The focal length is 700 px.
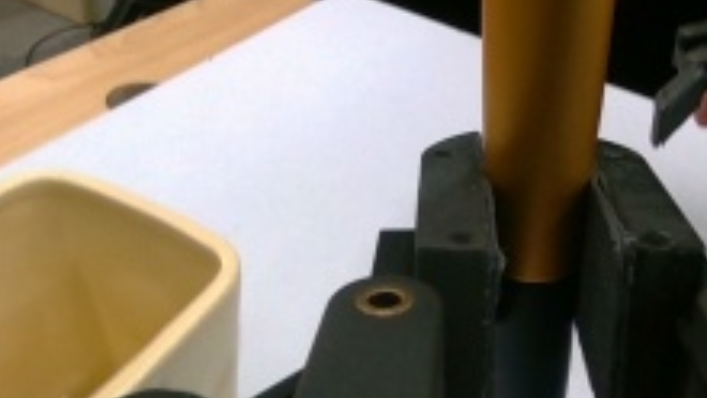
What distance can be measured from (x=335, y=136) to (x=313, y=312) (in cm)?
15.7

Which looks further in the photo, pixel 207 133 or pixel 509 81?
pixel 207 133

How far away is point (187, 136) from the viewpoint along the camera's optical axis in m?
0.454

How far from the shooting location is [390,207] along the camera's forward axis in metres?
0.422

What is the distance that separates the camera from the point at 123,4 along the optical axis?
1629mm

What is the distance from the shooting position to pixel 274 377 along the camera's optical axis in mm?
319

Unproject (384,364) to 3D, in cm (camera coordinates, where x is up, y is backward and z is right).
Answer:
(-1.5, -6.5, 0.3)

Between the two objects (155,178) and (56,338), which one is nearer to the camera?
(56,338)

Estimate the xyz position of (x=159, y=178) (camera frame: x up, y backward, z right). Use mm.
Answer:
(12, -418, -109)

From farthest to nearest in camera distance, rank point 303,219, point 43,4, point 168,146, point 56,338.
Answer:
point 43,4, point 168,146, point 303,219, point 56,338

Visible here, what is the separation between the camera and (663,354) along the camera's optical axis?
0.078 meters

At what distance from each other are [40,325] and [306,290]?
132mm

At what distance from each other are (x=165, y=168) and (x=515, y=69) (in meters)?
0.364

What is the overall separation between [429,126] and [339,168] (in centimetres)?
8.6

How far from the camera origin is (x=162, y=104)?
0.482 m

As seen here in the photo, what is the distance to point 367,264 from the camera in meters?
0.381

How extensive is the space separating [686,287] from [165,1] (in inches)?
66.20

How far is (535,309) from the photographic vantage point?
0.099 m

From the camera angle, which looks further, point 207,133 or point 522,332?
point 207,133

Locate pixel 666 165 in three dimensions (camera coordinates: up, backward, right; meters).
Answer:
(0.025, -0.492, 0.233)

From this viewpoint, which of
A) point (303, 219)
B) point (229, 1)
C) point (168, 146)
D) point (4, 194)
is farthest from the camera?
point (229, 1)

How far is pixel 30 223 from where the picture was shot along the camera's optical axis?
9.34 inches
